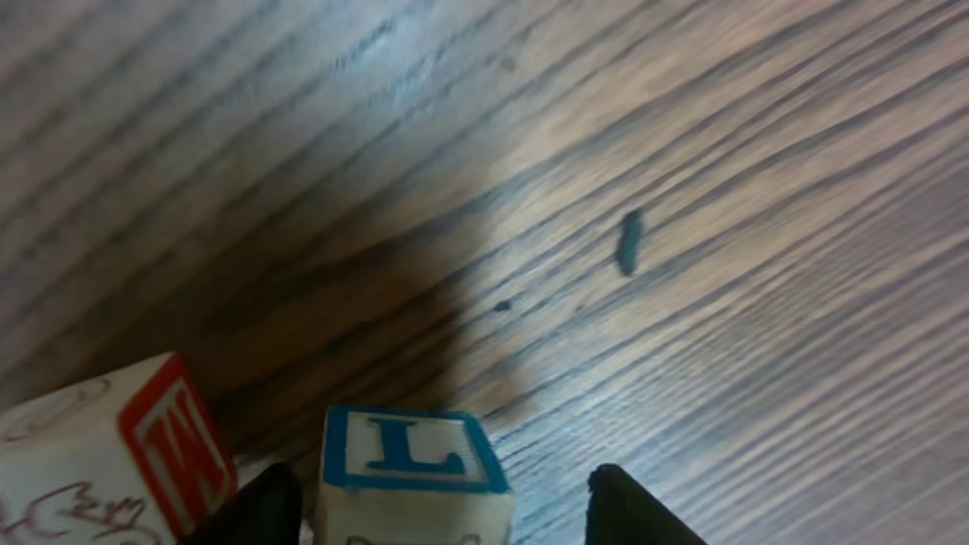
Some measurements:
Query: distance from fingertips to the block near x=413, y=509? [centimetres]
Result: ~1.5 centimetres
